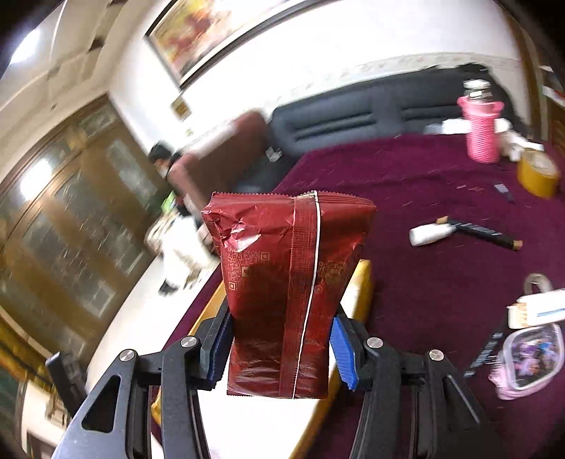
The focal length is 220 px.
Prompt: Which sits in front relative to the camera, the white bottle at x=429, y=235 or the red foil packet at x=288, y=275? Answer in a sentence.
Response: Of the white bottle at x=429, y=235 and the red foil packet at x=288, y=275, the camera is closer to the red foil packet.

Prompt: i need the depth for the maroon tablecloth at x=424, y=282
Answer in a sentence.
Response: The camera depth at the maroon tablecloth at x=424, y=282 is 23.3 centimetres.

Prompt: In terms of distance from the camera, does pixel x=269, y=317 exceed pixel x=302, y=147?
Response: No

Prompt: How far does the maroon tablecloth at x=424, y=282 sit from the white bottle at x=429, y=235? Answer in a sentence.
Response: The estimated distance from the maroon tablecloth at x=424, y=282 to the white bottle at x=429, y=235 is 7.3 centimetres.

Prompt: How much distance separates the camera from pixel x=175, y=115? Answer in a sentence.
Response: Pixel x=175, y=115 lies at roughly 204.4 centimetres from the camera.

